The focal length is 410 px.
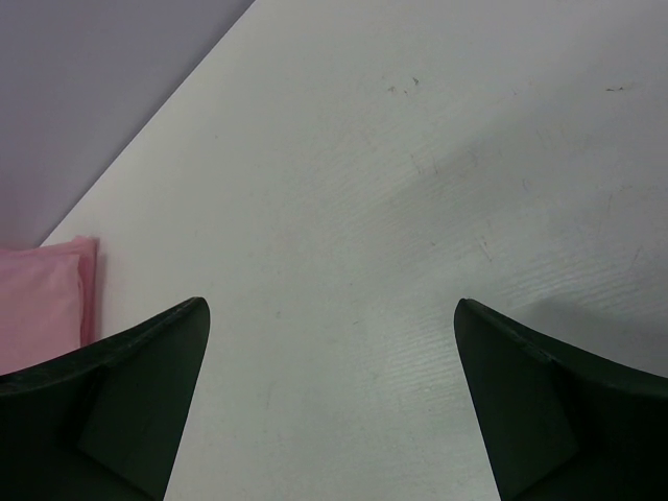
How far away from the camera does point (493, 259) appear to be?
0.204m

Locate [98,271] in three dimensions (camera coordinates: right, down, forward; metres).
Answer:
(-0.277, 0.027, 0.484)

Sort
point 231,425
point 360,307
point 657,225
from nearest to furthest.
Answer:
point 657,225 → point 360,307 → point 231,425

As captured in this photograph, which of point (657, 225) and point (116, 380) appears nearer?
point (116, 380)

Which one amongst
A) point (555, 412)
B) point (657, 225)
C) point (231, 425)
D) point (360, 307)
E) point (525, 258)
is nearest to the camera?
point (555, 412)

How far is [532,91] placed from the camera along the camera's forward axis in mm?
201

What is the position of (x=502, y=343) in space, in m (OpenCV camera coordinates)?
(0.044, 0.024, 0.104)

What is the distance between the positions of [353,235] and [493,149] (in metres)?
0.095

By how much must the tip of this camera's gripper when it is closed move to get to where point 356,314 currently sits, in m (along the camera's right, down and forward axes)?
(0.018, 0.021, 0.102)

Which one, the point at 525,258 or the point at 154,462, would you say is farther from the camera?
the point at 525,258

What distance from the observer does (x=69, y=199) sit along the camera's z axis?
0.547m

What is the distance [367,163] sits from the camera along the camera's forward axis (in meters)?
0.259

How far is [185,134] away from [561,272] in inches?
13.67

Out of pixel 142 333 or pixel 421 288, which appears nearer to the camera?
pixel 142 333

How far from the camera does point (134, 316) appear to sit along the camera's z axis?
41.9 centimetres

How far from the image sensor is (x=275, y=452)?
0.922 ft

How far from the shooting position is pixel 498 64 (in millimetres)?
213

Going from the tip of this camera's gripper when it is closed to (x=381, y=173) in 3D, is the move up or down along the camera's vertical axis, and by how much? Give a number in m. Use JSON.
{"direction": "up", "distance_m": 0.065}

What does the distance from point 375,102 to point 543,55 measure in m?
0.097

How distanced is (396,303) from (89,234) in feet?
1.452

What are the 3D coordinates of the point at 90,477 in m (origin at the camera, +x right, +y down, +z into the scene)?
(-0.047, 0.044, 0.079)

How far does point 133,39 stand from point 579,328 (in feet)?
1.348

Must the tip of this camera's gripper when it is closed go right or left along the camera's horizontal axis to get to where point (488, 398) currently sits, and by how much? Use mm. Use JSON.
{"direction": "right", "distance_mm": 47}

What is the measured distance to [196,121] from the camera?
386 millimetres

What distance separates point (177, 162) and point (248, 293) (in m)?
0.170

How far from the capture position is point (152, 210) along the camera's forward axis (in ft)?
1.378

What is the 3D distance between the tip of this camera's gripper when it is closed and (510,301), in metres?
0.101
